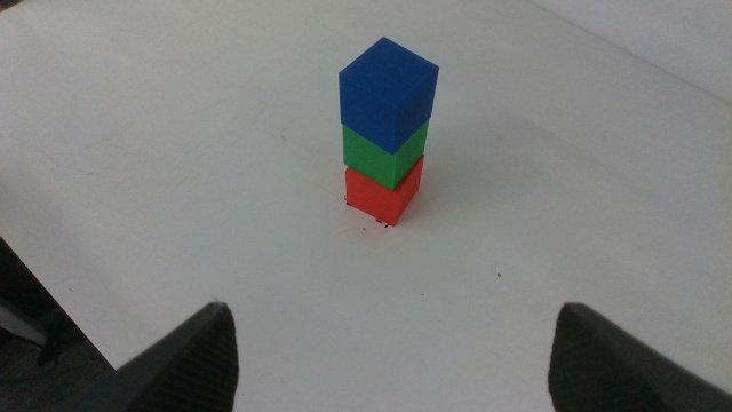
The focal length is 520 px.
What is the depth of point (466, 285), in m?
0.436
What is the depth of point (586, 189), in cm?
49.1
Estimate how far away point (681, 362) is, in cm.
40.5
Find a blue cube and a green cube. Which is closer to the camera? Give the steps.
Blue cube: pixel (387, 80), depth: about 34.3 cm
Green cube: pixel (384, 166), depth: about 39.9 cm
Compare the depths: 34.3 < 39.9
Closer: blue cube
